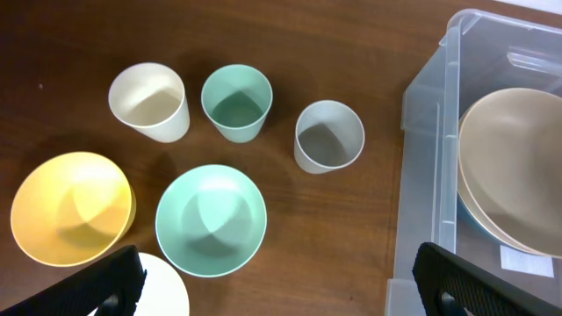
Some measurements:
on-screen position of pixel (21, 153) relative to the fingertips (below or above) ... Above
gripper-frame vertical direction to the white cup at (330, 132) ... Down
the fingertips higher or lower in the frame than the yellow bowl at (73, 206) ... Lower
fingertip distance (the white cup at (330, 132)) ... 29.5 cm
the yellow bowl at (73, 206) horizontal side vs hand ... Left
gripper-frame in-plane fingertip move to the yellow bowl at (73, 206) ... Left 25.3 cm, down 13.1 cm
